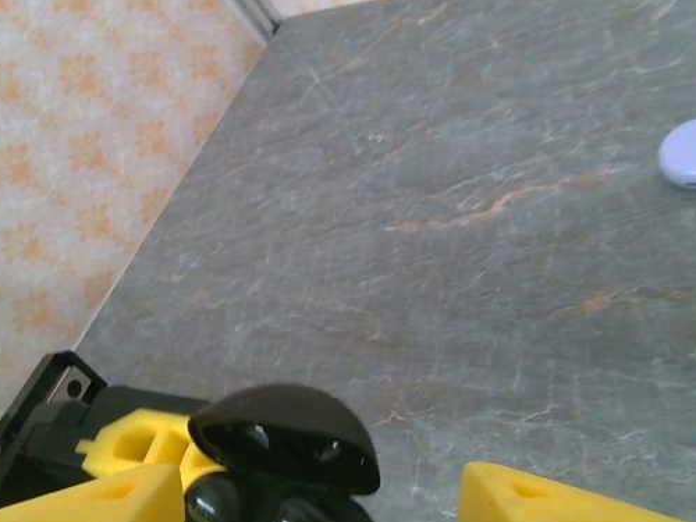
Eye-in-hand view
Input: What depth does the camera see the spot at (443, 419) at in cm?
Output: about 36.3 centimeters
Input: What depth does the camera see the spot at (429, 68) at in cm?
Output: about 56.5 centimeters
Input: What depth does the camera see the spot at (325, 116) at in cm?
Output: about 62.1 centimeters
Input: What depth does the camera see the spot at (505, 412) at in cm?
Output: about 34.5 centimeters
